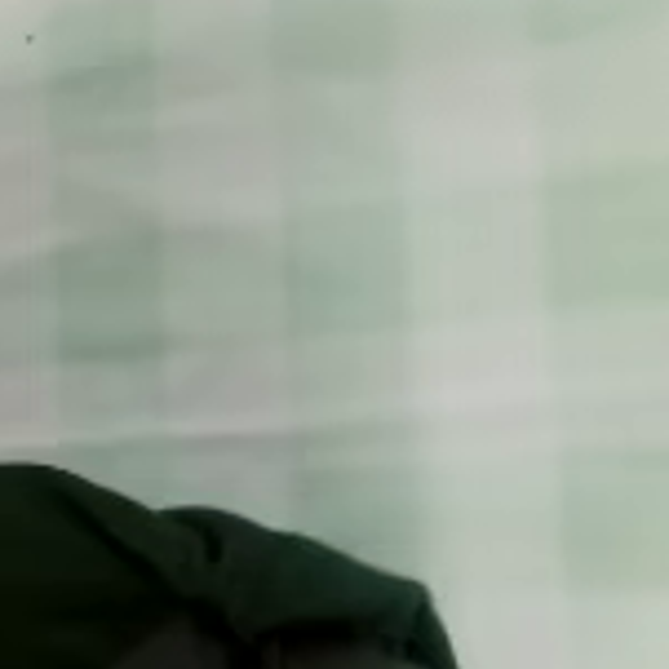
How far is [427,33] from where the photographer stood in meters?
0.316

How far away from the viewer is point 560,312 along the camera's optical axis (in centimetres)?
30.0

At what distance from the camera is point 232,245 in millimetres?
324

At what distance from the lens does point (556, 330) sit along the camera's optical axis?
0.300 metres

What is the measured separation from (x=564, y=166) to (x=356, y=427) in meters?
0.097

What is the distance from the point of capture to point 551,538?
29.4 cm

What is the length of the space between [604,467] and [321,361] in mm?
88

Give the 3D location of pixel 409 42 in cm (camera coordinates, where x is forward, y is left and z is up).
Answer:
(31.7, -2.2, 8.8)

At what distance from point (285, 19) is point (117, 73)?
0.193ft

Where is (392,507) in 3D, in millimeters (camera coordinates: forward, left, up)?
(304, -17, -52)

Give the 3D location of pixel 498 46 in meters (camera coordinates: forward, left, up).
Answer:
(0.311, -0.047, 0.084)

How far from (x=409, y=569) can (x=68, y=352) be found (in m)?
0.132

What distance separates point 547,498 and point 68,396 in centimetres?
15.5

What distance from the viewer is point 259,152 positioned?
0.325 meters

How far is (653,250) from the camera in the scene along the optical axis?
29.6 centimetres

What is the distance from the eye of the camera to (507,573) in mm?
295

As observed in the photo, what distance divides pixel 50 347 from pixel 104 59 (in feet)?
0.321

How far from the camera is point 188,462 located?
31.8cm
